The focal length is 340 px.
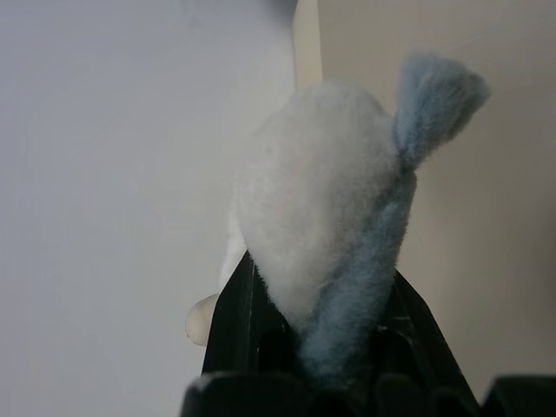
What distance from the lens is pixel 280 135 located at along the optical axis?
6.9 cm

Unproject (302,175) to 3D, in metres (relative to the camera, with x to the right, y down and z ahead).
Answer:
(0.004, -0.006, 0.062)

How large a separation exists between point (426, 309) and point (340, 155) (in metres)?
0.03

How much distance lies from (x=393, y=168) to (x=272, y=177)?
2.2 centimetres

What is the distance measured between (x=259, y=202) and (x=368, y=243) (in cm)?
2.1

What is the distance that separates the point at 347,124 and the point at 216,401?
51 mm

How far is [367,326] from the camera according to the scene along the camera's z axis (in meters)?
0.06

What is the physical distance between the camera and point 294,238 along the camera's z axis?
62 millimetres

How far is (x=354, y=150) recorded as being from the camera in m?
0.06

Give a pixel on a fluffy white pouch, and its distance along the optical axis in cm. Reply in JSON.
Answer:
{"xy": [316, 226], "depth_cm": 6.0}

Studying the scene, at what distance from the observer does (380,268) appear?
0.198ft

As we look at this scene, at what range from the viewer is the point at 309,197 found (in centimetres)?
6.1

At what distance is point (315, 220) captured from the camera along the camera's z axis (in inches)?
2.39

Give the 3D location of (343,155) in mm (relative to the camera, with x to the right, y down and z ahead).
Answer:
(12, -10, 61)

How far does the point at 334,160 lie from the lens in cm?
6.1
